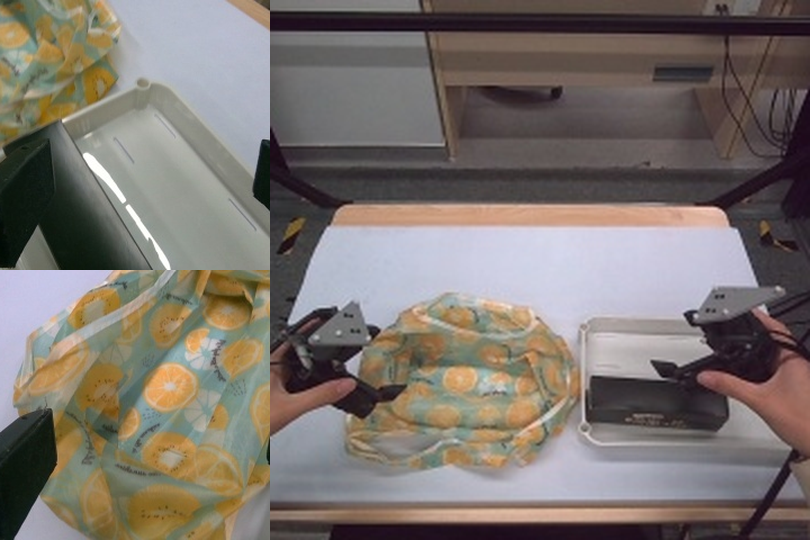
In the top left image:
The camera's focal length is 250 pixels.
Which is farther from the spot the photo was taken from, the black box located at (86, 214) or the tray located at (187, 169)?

tray

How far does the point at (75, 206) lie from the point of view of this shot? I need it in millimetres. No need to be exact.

154

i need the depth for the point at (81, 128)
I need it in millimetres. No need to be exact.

244

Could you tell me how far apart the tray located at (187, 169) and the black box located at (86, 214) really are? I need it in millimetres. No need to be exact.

125

